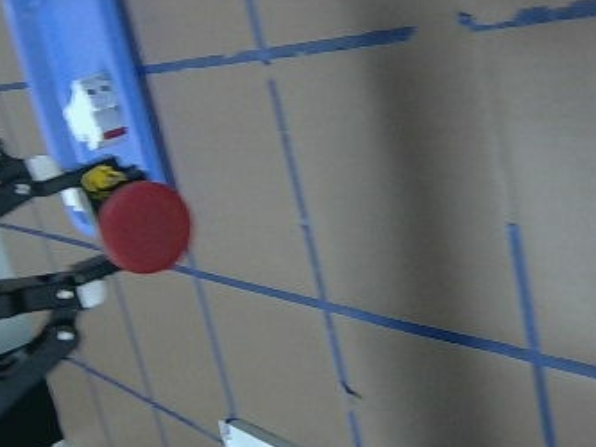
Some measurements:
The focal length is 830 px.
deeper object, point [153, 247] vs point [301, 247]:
point [301, 247]
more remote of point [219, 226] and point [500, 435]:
point [219, 226]
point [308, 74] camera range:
26.9 inches
